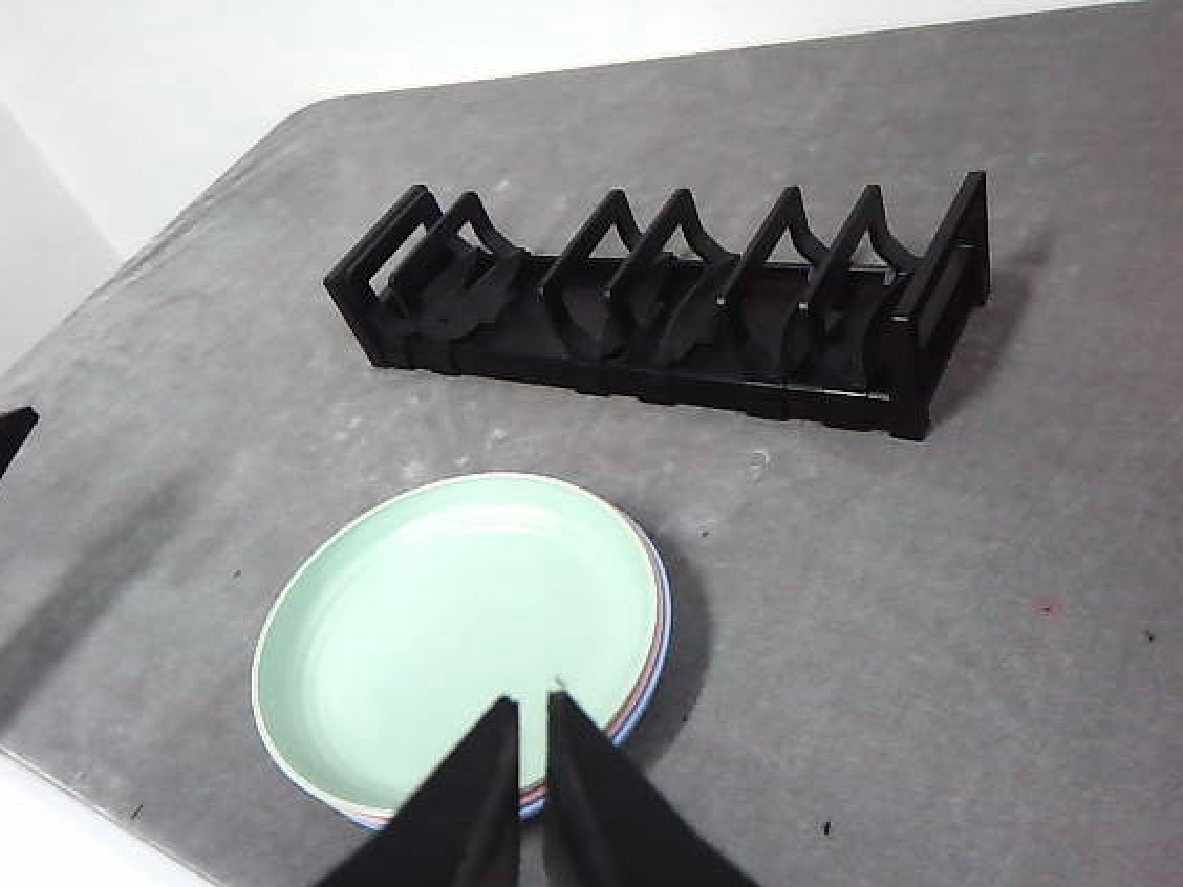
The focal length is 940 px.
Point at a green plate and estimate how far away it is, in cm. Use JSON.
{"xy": [452, 628], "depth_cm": 49.0}
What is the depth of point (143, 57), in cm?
127.6
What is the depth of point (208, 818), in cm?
47.9
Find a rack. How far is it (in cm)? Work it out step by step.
Pixel: (670, 307)
Opposite edges: (345, 319), (983, 305)
Span in pixels = sqrt((983 - 345)**2 + (319 - 305)**2) = 638 px
Actual span ~ 41.1 cm
Depth = focal length * actual span / span in pixels = 940 * 41.1 / 638 = 60.6 cm
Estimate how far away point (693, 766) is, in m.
0.405
